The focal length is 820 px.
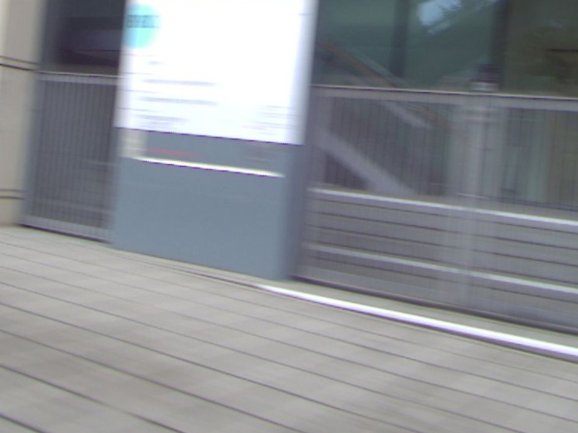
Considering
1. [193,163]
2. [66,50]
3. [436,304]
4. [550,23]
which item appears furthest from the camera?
[550,23]

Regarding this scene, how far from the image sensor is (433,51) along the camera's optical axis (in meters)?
14.2

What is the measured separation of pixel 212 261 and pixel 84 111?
2.80 metres

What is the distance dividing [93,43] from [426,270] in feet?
20.7

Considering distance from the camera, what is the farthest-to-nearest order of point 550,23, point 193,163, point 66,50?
point 550,23 → point 66,50 → point 193,163

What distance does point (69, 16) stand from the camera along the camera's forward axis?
44.2ft

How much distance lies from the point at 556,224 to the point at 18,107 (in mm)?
6969

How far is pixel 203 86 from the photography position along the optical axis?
8.88 meters

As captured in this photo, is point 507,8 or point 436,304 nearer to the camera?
point 436,304

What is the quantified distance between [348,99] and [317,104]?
1.17ft

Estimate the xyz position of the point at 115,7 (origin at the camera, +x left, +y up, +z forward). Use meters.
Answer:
(3.13, 3.60, 14.41)

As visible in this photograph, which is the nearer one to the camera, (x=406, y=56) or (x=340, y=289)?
(x=340, y=289)

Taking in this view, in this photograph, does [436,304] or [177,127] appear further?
[177,127]

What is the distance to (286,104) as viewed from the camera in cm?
836

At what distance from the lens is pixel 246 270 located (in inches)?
340

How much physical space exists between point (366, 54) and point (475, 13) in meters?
3.30

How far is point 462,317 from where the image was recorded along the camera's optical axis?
7.56m

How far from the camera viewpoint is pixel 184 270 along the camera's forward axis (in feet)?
28.2

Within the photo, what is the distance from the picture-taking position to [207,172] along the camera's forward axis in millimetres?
8846

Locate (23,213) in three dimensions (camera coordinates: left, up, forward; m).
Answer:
(3.46, 0.05, 10.66)

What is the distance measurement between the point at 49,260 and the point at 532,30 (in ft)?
31.9

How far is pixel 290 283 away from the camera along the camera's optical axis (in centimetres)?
840

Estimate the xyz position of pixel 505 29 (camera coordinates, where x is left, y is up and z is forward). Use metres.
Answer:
(-3.69, 3.08, 13.80)
